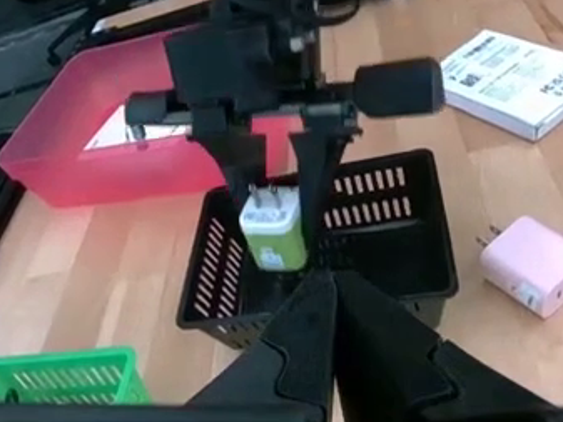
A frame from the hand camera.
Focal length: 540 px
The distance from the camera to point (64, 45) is 3.190 m.
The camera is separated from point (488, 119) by 0.413 m.
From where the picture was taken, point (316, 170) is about 0.301 m away.
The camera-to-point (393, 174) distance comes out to 0.347 m.
